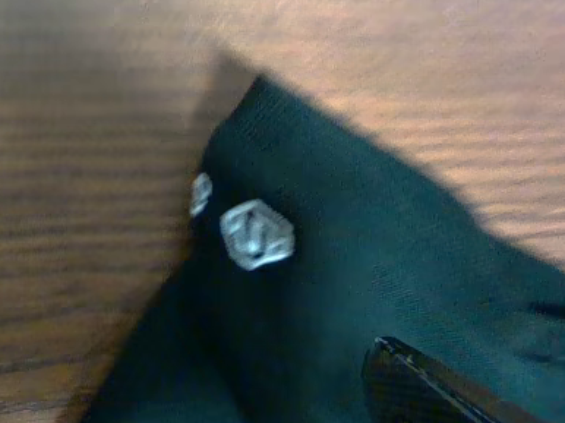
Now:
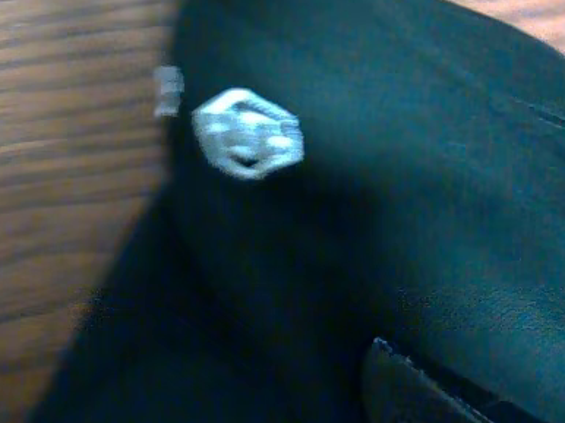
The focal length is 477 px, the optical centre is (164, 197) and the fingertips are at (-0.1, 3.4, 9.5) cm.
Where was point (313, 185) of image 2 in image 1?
[299, 276]
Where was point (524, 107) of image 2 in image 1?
[438, 233]
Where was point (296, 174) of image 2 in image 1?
[287, 267]
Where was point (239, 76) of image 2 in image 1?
[255, 192]
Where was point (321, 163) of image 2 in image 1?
[306, 260]
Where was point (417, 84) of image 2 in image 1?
[375, 210]
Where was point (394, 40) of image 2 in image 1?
[361, 177]
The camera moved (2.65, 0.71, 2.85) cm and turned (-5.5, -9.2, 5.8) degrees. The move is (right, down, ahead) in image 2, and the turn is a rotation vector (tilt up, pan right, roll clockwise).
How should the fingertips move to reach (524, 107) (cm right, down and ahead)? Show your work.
Match in image 1: (438, 233)
Lens distortion: small
Without the rotation = (438, 233) rotated by (5.5, 9.2, -5.8) degrees = (551, 153)
Parallax in y = 153 − 107 = 46 px
Pixels from centre = 153 − 197 = -44 px
Depth = (focal length × move down − pixels from centre × move ahead) ÷ parallax = (477 × 0.71 − (-44) × 2.85) ÷ 46 = (338.67 − (-125.4)) ÷ 46 = 464.07 ÷ 46 = 10.1 cm
Right of the camera = (x − centre x) × depth ÷ focal length = (524 − 164) × 10.1 ÷ 477 = 7.6 cm
Down from the camera = (y − centre y) × depth ÷ focal length = (107 − 197) × 10.1 ÷ 477 = -1.9 cm
From the fingertips = (right, down, depth) − fingertips = (7.6, -1.9, 10.1) − (-0.1, 3.4, 9.5) = (7.7, -5.3, 0.6) cm
Between the fingers? no
